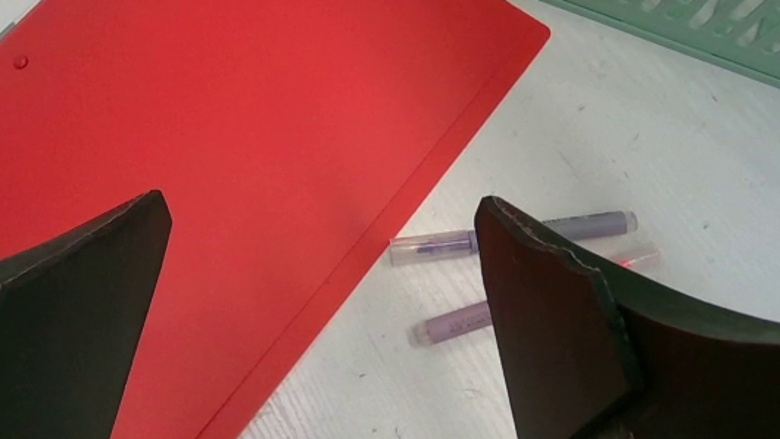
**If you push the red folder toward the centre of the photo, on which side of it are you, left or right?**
Left

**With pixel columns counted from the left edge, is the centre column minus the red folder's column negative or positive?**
Positive

